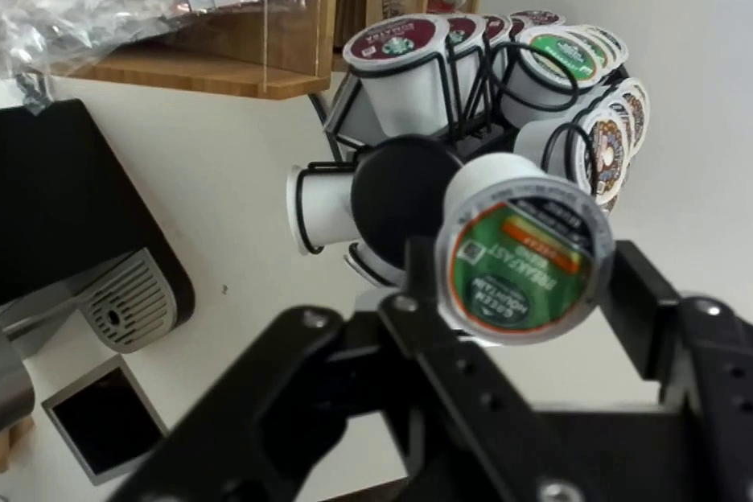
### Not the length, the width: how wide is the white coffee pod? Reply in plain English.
To grasp the white coffee pod, the gripper must open about 48 mm.

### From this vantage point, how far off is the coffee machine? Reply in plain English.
From where the picture was taken, the coffee machine is about 671 mm away.

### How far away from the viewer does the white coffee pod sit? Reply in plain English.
The white coffee pod appears at a camera distance of 160 mm.

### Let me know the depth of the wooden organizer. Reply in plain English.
The camera is separated from the wooden organizer by 335 mm.

